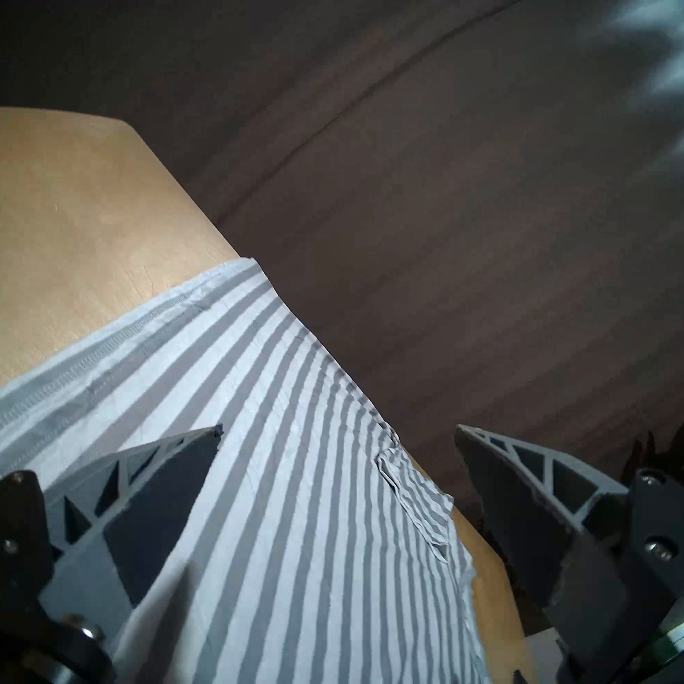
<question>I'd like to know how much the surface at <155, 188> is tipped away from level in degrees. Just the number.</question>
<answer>0</answer>
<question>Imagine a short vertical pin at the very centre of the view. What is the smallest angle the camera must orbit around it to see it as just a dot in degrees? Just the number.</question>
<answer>72</answer>
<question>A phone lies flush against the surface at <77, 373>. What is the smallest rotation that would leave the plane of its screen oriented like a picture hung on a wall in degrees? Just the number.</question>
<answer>88</answer>
